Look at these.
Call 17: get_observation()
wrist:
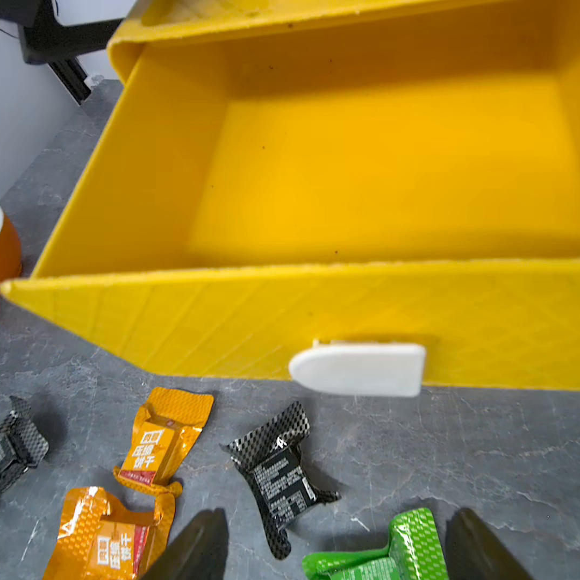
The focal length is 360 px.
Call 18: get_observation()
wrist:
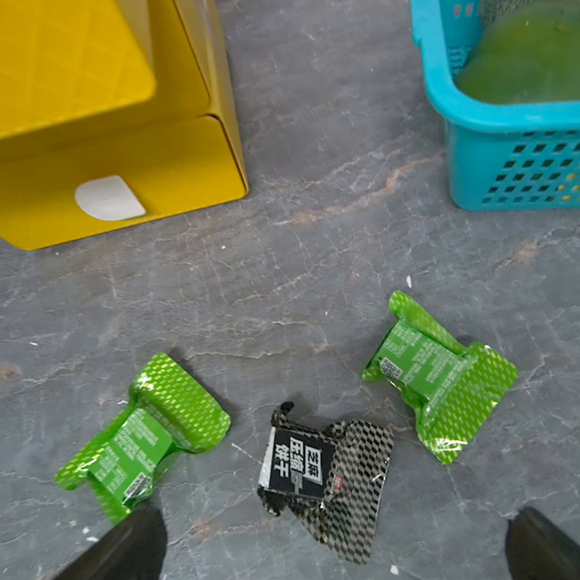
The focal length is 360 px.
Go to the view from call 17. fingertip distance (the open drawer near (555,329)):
72 mm
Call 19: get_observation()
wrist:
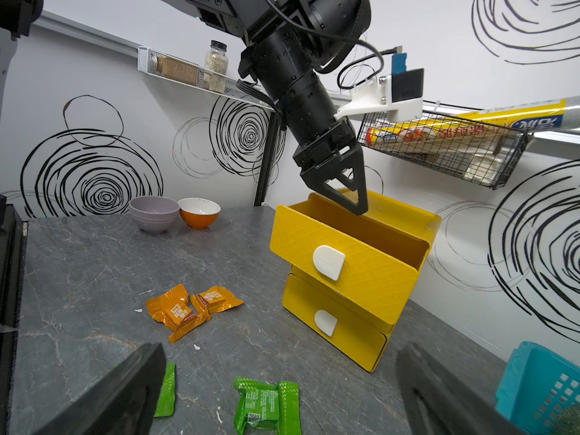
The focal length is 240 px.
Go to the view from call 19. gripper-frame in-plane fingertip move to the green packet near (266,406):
left: 18 mm, down: 235 mm
